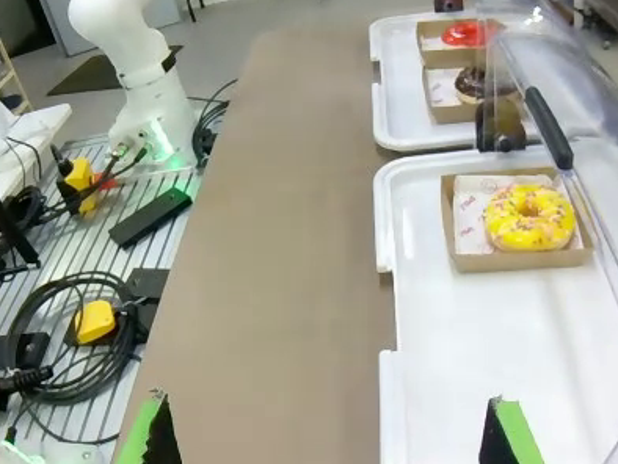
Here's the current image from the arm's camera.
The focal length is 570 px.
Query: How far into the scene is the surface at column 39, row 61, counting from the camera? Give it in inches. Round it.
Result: 168 in
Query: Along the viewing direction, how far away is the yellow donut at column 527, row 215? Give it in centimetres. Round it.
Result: 54 cm
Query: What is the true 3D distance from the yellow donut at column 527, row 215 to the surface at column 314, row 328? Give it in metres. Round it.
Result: 0.24 m
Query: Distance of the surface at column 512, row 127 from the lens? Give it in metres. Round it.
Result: 0.62 m
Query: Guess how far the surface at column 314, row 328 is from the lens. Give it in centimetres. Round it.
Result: 53 cm
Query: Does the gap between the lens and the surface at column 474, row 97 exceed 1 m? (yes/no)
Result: no
